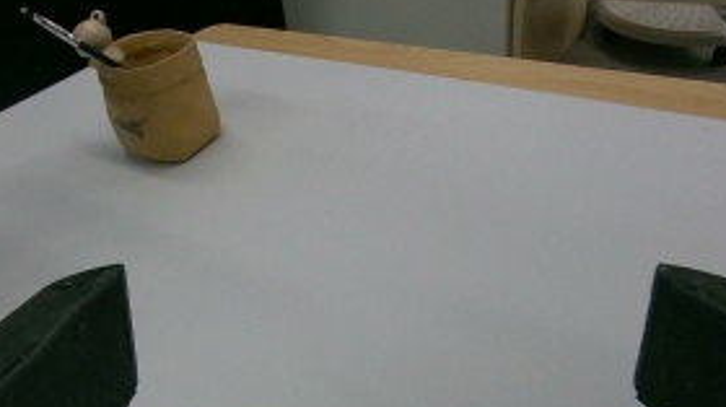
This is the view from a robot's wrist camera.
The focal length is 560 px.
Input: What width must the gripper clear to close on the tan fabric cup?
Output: Just about 7.3 cm.
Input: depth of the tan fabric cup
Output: 39.5 cm from the camera.
